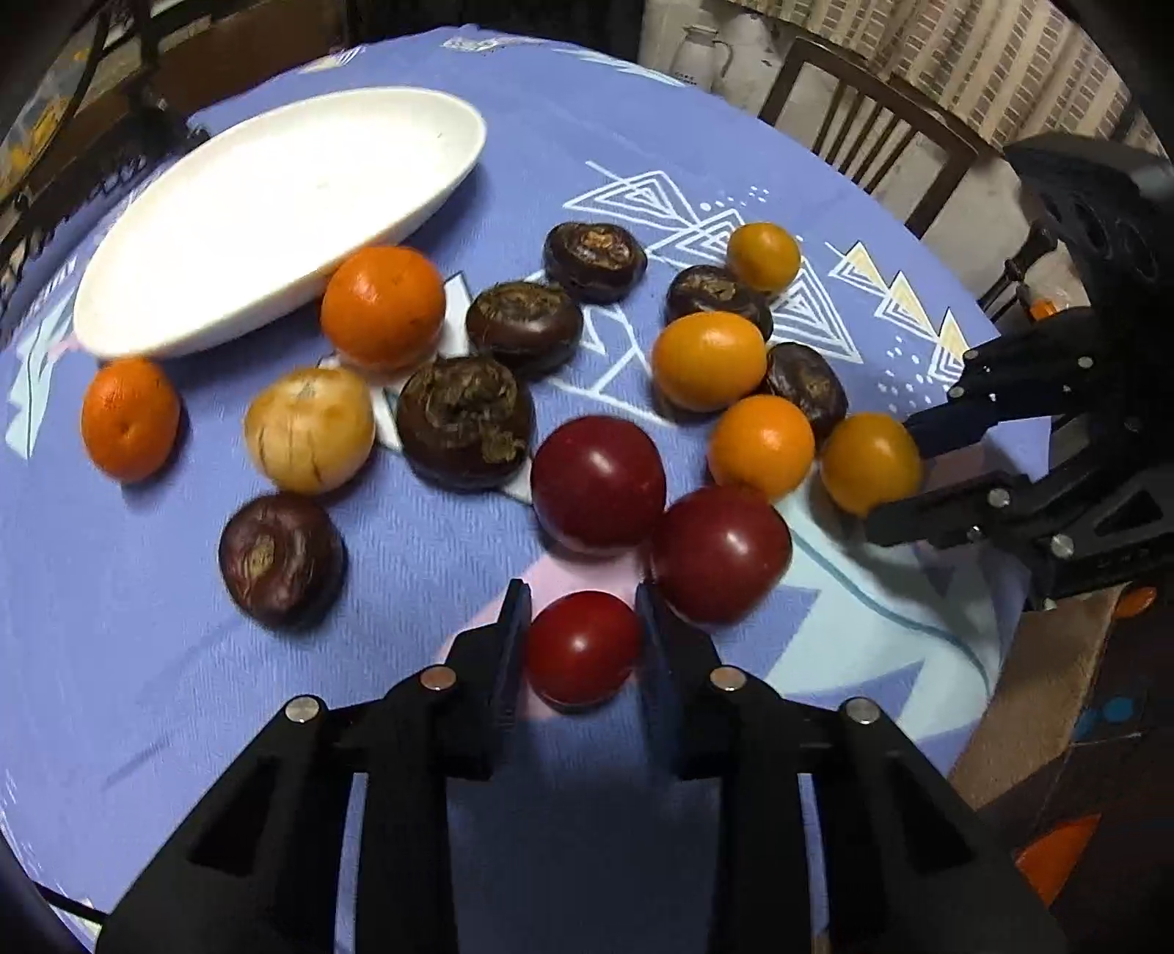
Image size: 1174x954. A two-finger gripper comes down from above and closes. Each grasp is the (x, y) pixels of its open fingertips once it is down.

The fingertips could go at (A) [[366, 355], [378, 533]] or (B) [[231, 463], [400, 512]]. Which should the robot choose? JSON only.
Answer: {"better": "B", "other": "blocked"}

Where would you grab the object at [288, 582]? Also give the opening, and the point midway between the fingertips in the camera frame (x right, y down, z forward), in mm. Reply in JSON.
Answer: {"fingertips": [[237, 484], [382, 522]], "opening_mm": 58, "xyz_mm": [-85, 6, 119]}

